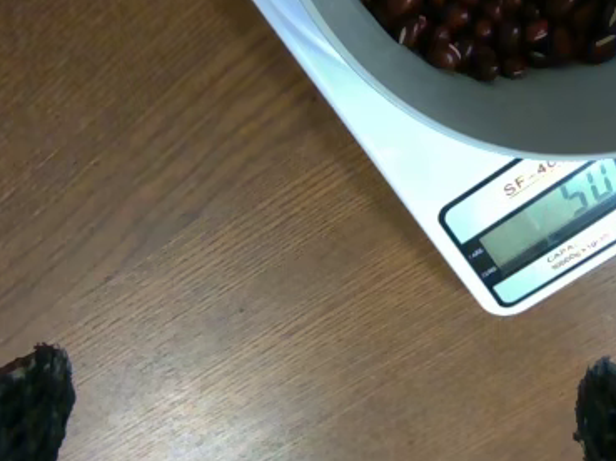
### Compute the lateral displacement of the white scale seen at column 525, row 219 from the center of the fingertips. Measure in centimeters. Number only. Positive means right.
+6.5

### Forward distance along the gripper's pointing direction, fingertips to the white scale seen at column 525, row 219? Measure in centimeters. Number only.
9.1

